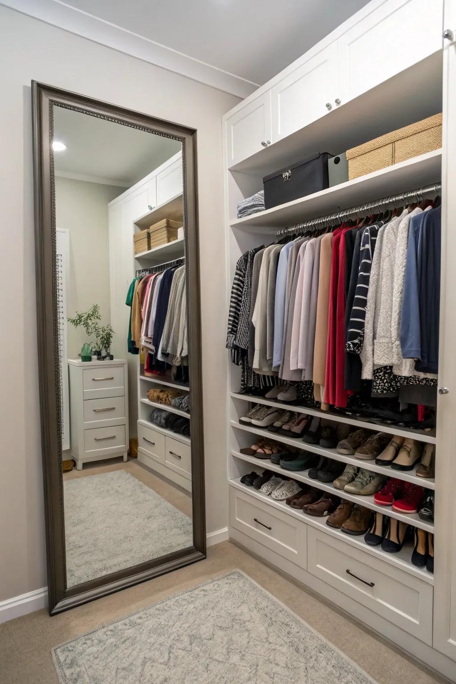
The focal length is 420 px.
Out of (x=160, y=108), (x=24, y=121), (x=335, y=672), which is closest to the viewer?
(x=335, y=672)

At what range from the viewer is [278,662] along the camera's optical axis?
163 cm

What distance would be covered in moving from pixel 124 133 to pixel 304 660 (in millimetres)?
2504

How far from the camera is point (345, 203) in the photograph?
2.11m

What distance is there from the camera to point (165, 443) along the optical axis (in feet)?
7.75

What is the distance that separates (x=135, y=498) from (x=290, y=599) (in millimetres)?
914

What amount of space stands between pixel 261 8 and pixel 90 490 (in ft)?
8.05

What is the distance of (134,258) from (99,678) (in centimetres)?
181

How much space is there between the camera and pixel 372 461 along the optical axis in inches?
73.4

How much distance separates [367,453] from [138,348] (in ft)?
4.11

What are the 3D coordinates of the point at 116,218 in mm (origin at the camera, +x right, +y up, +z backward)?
(-573, 633, -2154)

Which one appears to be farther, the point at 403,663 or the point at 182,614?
the point at 182,614

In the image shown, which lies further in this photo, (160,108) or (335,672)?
(160,108)

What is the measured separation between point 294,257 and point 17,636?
209 cm

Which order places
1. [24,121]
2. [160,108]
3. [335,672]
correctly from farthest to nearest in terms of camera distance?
[160,108] > [24,121] > [335,672]

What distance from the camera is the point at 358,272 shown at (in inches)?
67.1

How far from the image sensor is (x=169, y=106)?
234 centimetres

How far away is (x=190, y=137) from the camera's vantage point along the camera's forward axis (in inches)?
92.9

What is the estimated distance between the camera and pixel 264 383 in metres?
2.48

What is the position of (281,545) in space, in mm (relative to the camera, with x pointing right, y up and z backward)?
(284, -1076, -2229)

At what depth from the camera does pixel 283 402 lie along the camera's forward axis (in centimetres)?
230

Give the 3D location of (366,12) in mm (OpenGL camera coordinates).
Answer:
(540, 1286, -1644)

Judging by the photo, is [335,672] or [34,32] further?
[34,32]
